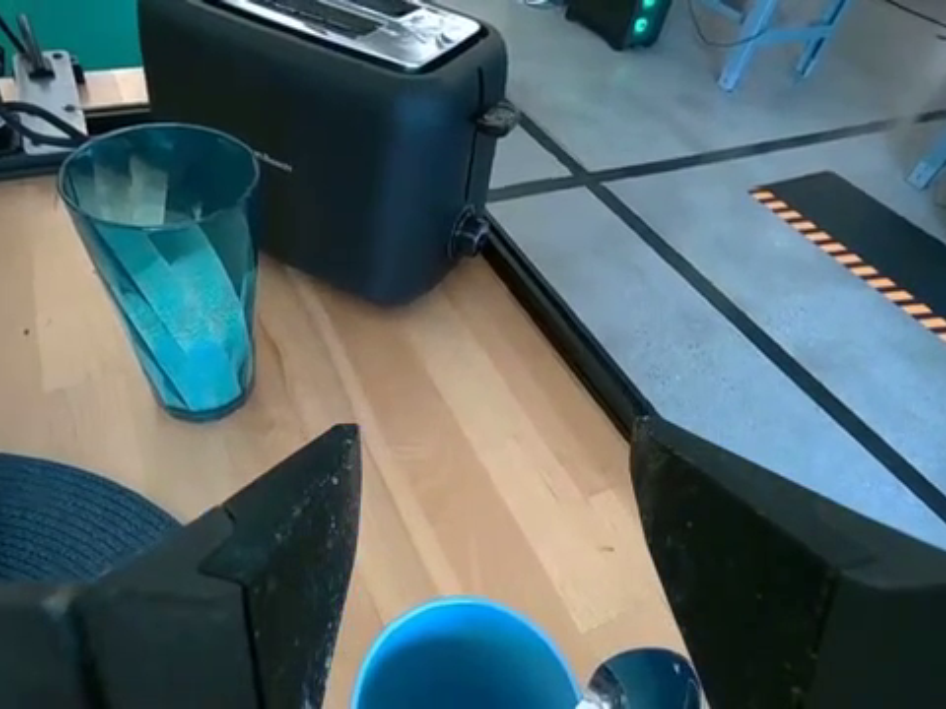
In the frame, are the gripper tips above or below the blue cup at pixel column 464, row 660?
Above
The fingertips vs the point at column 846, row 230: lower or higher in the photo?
Lower
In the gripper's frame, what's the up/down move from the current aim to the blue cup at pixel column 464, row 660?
Down 148mm
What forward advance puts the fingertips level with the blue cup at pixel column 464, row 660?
Roughly 97mm
